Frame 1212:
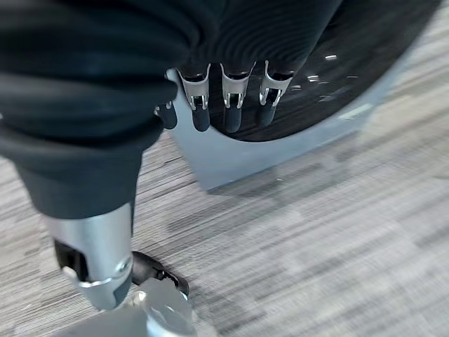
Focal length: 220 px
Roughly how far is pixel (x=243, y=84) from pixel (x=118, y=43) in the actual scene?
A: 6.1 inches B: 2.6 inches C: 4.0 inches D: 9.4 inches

C: 4.0 inches

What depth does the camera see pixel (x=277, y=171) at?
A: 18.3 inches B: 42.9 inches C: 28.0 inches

C: 28.0 inches

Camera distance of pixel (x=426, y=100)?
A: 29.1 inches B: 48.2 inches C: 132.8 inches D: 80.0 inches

A: 29.1 inches

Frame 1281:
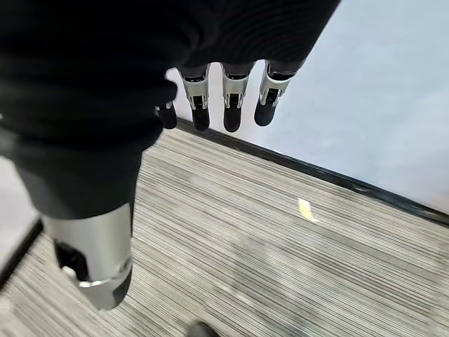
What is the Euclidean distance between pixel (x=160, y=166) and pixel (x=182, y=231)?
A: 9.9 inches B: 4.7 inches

A: 9.9 inches

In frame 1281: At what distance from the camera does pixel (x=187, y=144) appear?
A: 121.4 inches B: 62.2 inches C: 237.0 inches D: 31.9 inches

D: 31.9 inches

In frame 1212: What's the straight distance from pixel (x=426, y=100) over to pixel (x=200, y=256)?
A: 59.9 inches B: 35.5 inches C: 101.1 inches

B: 35.5 inches

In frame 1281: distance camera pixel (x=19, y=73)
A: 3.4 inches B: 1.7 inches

B: 1.7 inches

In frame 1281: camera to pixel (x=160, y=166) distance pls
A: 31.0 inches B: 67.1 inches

A: 31.0 inches

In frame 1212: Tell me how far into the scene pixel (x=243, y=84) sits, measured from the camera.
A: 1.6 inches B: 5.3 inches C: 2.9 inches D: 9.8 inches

B: 5.3 inches

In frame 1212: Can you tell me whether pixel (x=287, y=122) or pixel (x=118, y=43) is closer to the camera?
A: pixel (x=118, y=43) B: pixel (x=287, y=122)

A: pixel (x=118, y=43)

